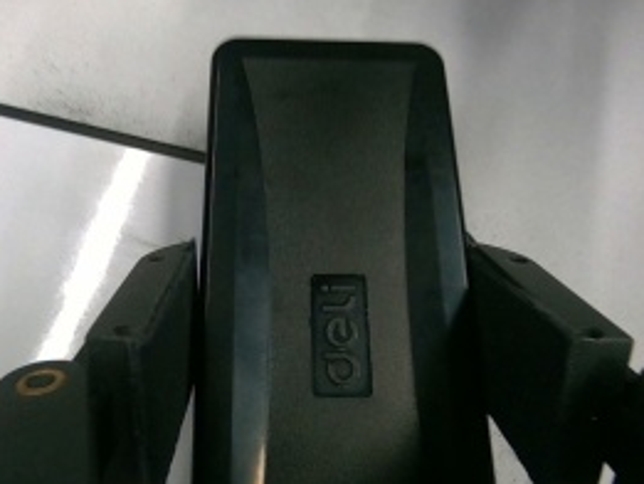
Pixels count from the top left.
Which one is closer up, the surface at [608, 154] or the surface at [255, 393]?
A. the surface at [255, 393]
B. the surface at [608, 154]
=> A.
Nearer to camera: the surface at [536, 304], or the surface at [381, 60]?
A. the surface at [536, 304]
B. the surface at [381, 60]
=> A.
Tell me the distance between the black box @ [329, 312] and the surface at [255, 393].
=> 1.7 centimetres
Give the 3D distance separating the surface at [608, 154] and the surface at [97, 228].
A. 13.8 centimetres
B. 25.8 centimetres
=> A.
Which would the camera see as farther away: the surface at [359, 253] or the surface at [620, 359]?
A. the surface at [620, 359]
B. the surface at [359, 253]
=> B.
Does the black box @ [329, 312] appear deeper in the image than the surface at [97, 228]?
A. Yes
B. No
=> B.
How far from the surface at [381, 60] is the surface at [359, 253]?
A. 3.8 centimetres
B. 7.2 centimetres
C. 13.6 centimetres
=> A.
